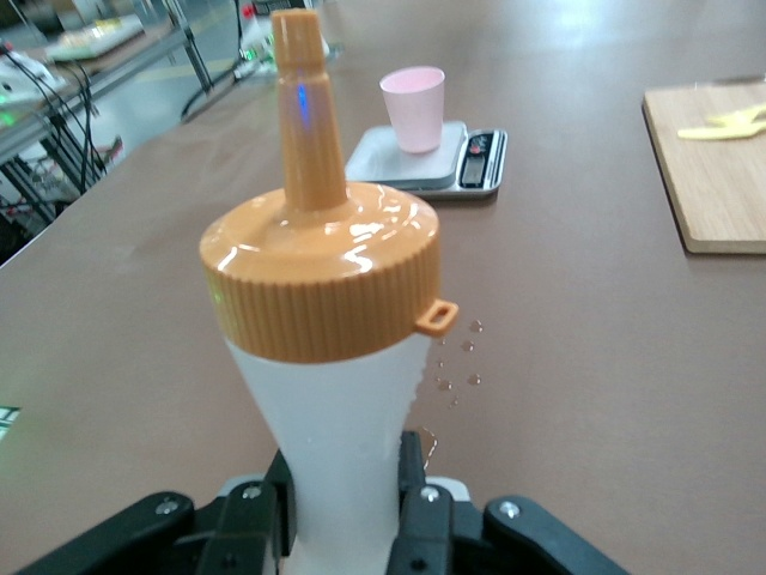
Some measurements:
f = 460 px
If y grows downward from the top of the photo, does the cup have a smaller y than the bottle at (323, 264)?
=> Yes.
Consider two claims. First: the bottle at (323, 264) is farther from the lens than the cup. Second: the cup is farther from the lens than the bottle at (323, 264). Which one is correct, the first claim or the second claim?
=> The second claim.
